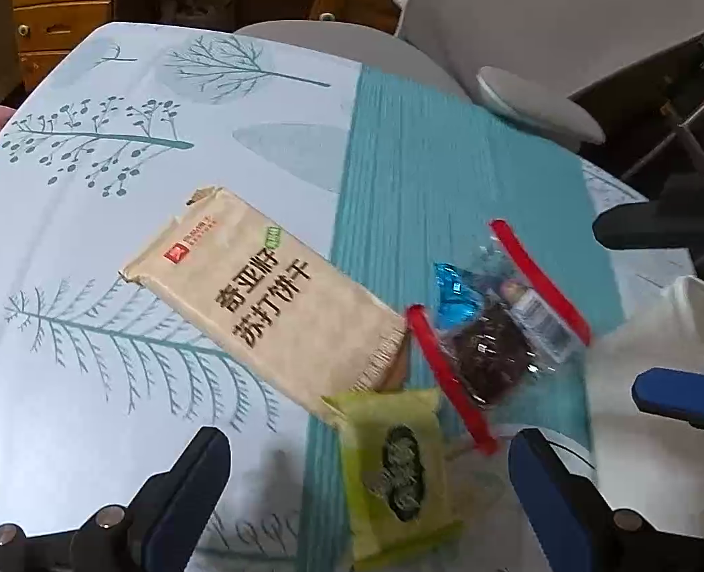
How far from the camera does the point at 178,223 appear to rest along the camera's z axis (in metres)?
0.177

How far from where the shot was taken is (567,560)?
66 millimetres

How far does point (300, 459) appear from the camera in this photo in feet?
0.510

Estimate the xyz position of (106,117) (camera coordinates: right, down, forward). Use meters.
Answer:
(-0.151, -0.108, 0.208)

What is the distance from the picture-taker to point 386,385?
0.172 m

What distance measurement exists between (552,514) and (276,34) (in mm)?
772

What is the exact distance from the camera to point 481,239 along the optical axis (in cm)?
25.1

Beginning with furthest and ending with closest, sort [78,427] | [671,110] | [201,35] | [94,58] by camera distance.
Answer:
1. [671,110]
2. [201,35]
3. [94,58]
4. [78,427]

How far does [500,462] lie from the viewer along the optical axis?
0.597ft

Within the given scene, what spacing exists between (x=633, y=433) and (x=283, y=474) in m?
0.179

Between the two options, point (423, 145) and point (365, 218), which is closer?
point (365, 218)

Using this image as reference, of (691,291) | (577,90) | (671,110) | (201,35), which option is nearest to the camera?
(691,291)

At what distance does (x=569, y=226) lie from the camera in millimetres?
297

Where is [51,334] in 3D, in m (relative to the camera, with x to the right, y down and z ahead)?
(-0.131, 0.017, 0.144)

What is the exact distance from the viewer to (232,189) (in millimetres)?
209

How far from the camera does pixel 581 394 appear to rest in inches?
8.62

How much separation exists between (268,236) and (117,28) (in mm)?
265

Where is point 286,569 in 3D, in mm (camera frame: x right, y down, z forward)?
(-27, 109, 131)

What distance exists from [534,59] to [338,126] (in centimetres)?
46.1

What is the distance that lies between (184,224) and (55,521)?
0.140m

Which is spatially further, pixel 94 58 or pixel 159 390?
pixel 94 58

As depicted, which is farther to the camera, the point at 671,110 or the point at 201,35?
the point at 671,110

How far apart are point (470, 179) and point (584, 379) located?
155 mm
